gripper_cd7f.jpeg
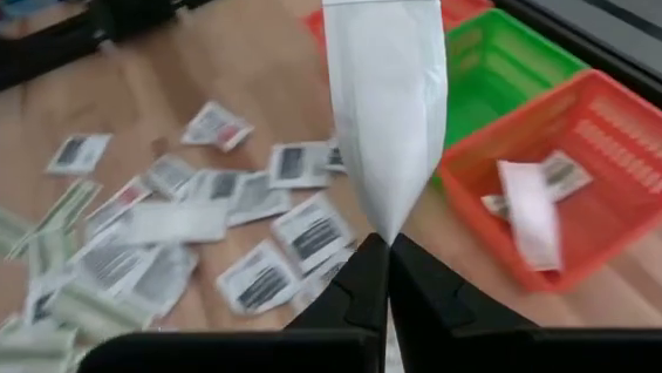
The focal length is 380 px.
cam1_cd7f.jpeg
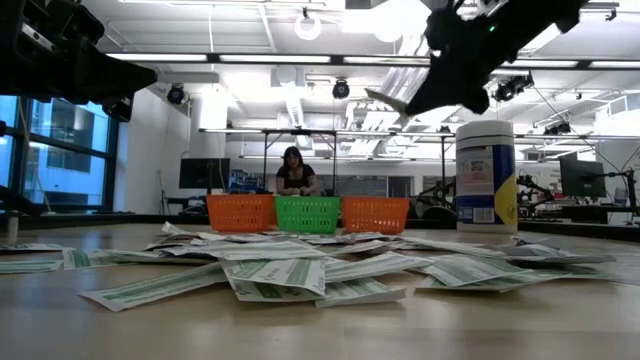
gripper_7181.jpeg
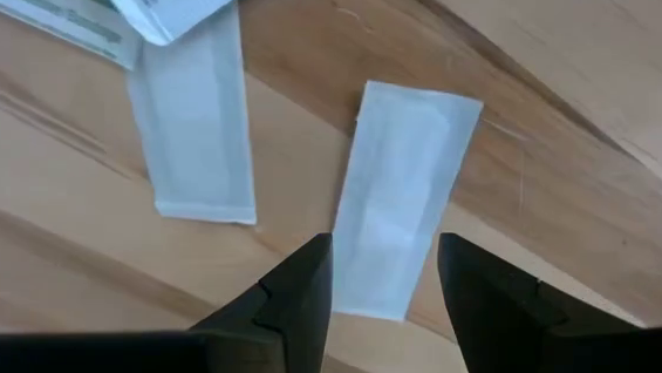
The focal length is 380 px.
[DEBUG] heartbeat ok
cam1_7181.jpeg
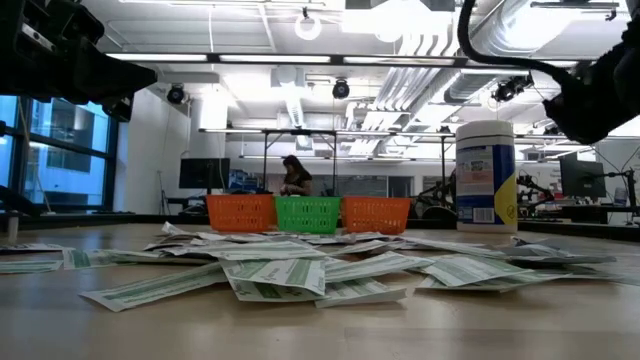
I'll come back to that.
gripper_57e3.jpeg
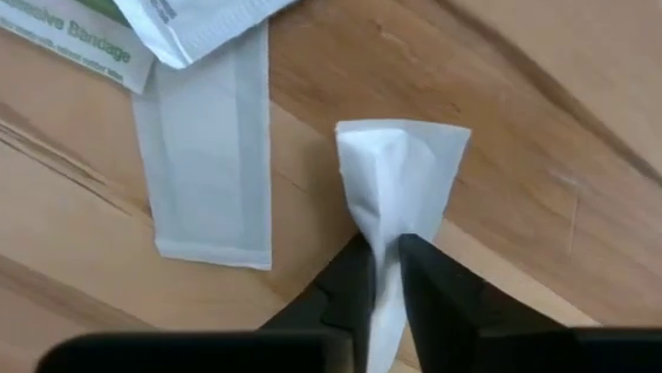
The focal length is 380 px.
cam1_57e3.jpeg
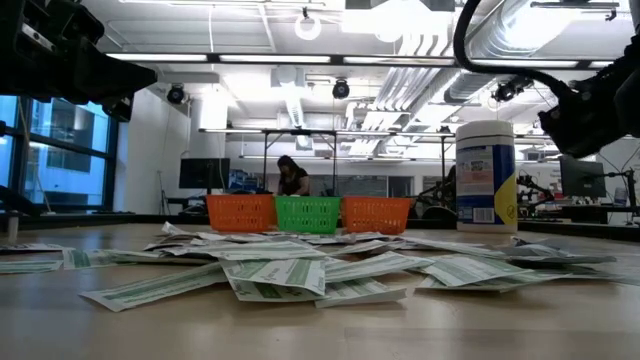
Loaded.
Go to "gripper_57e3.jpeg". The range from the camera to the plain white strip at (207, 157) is 11.4 centimetres.
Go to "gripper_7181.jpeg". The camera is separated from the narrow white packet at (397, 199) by 13.9 centimetres.
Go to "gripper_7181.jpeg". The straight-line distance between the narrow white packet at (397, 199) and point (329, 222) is 2.7 centimetres.
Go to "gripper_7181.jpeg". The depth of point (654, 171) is 12.8 centimetres.
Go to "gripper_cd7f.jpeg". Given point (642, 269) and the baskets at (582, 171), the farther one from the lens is the baskets at (582, 171).
